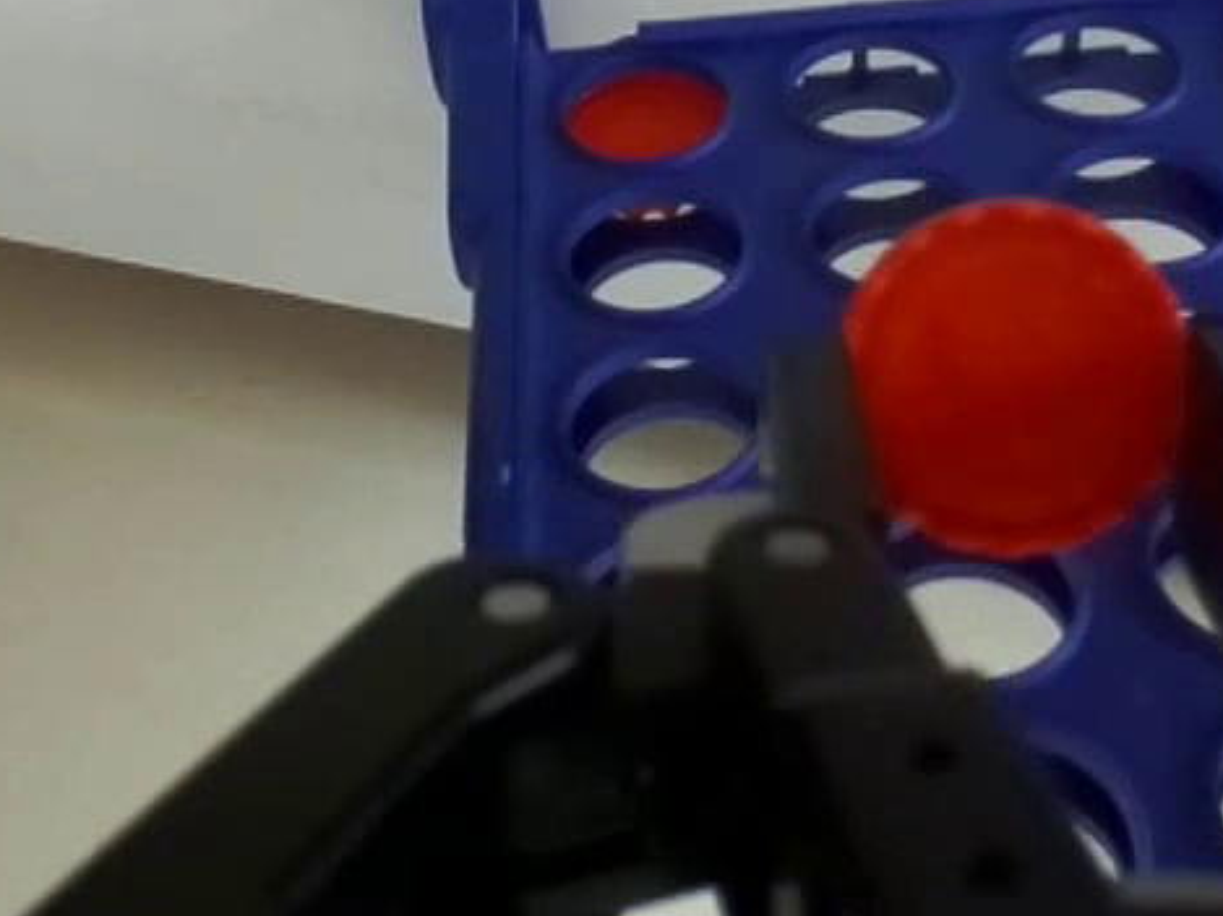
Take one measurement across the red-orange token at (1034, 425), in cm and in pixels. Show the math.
Actual span: about 3.1 cm
Endpoints: (984, 201), (1063, 550)
Span in pixels = sqrt((1063 - 984)^2 + (550 - 201)^2) = 358 px
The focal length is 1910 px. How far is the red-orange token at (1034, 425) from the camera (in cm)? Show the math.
Distance = focal length * actual span / span in pixels = 1910 * 3.1 / 358 = 16.5 cm
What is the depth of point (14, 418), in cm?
41.3
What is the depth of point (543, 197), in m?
0.28
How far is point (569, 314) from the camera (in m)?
0.26
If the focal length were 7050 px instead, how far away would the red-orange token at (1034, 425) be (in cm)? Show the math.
Distance = focal length * actual span / span in pixels = 7050 * 3.1 / 358 = 61.0 cm
